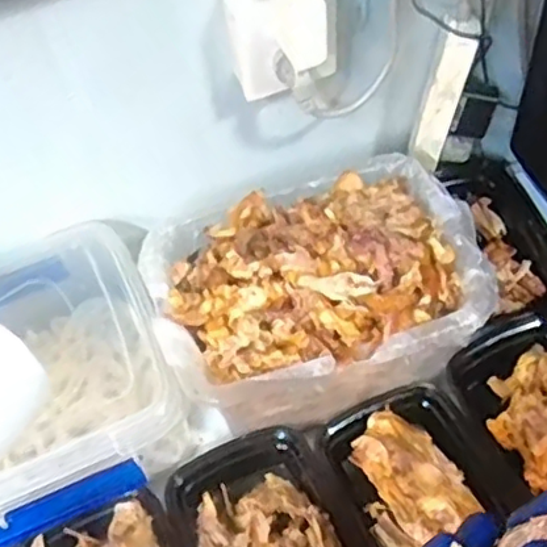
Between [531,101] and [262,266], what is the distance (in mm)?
397

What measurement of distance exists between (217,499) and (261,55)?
0.391 meters

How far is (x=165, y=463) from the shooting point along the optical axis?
0.710 m

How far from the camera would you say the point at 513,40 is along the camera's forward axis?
792mm

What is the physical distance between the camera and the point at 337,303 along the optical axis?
59.1 centimetres

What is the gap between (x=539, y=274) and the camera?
2.573 feet

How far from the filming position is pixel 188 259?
67.9 cm

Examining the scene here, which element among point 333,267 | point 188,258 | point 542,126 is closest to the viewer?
point 333,267

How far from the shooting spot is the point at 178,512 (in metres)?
0.642

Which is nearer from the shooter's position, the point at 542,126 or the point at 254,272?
the point at 254,272

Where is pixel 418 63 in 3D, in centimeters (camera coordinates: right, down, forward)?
(14.7, -20.7, 75.5)

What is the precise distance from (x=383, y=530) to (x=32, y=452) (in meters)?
0.341

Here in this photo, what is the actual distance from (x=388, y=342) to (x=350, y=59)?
1.004 feet

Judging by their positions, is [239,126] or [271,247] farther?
[239,126]

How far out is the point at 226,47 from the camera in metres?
0.667

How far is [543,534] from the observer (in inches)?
13.54

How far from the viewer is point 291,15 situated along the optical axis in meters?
0.583

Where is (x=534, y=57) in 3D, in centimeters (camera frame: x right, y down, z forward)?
(27.4, -22.3, 78.3)

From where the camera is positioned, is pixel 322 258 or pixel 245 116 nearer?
pixel 322 258

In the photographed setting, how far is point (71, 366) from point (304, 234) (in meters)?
0.309

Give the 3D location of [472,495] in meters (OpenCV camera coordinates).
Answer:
(0.179, 0.198, 0.628)

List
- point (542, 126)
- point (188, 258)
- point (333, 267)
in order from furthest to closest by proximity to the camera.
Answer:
point (542, 126), point (188, 258), point (333, 267)

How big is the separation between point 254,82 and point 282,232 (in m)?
0.137
